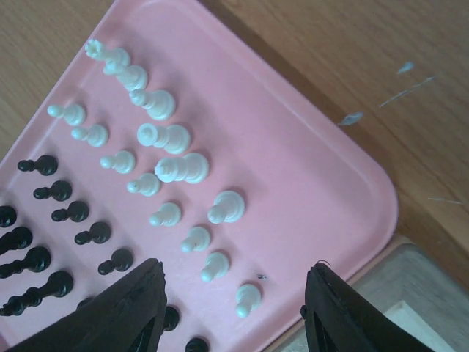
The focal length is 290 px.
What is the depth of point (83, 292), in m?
0.21
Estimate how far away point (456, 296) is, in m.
0.13
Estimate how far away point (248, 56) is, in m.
0.17
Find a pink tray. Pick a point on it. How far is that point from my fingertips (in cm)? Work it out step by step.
Where the fingertips would meet: at (238, 277), depth ≈ 9.5 cm
Pink tray: at (321, 201), depth ≈ 16.7 cm
Forward = object depth - fingertip depth = 16.7 - 9.5 = 7.2 cm
Right of the fingertips ≈ 4.9 cm
Down from the fingertips ≈ -1.9 cm
Total distance = sqrt(forward^2 + right^2 + down^2) = sqrt(7.2^2 + 4.9^2 + (-1.9)^2) = 8.9 cm
